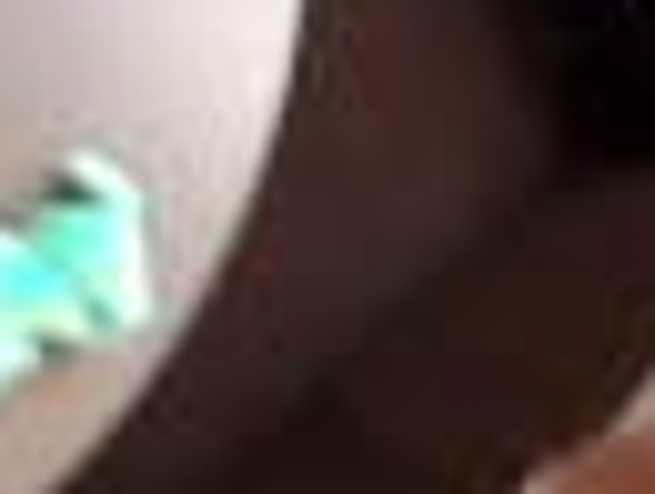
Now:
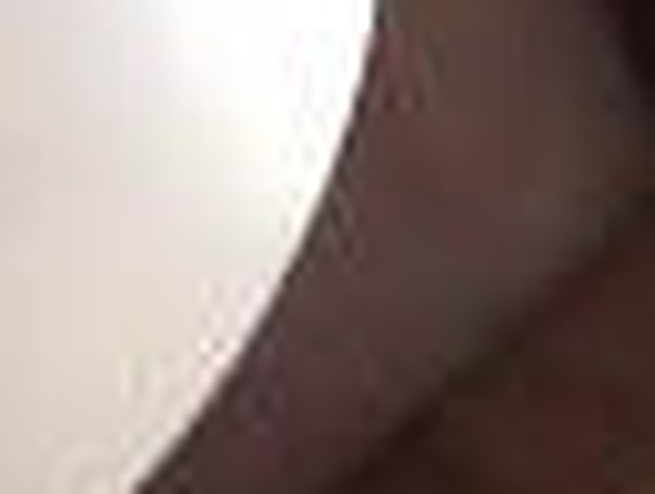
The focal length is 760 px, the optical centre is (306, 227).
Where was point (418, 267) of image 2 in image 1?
[319, 254]
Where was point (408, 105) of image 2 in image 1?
[313, 107]
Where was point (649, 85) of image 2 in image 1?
[535, 90]
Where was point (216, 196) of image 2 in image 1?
[163, 205]
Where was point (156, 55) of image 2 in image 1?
[117, 91]
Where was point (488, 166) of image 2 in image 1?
[385, 163]
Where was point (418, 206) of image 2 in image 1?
[320, 199]
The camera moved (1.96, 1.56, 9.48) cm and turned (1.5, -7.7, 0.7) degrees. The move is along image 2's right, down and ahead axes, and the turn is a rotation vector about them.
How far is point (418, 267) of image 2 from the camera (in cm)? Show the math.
In image 1: (319, 254)
Lens distortion: small
With the camera's turn undone = (319, 254) rotated by (-1.5, 7.7, -0.7) degrees = (423, 274)
Shift in y = 274 − 267 = 7 px, too small to triangulate
Depth by eye ≈ 102.3 cm
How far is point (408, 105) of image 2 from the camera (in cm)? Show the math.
In image 1: (313, 107)
Lens distortion: small
With the camera's turn undone = (313, 107) rotated by (-1.5, 7.7, -0.7) degrees = (414, 126)
Shift in y = 126 − 105 = 21 px
Pixels from centre = 126 − 227 = -101 px
Depth = (focal length × move down − pixels from centre × move ahead) ÷ shift = (760 × 1.56 − (-101) × 9.48) ÷ 21 = (1185.6 − (-957.48)) ÷ 21 = 2143.08 ÷ 21 = 102.1 cm
